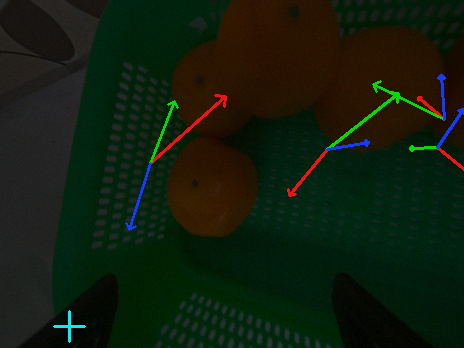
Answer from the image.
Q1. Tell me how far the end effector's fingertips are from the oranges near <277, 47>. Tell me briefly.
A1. approx 0.119 metres

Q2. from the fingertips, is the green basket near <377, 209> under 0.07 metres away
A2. no

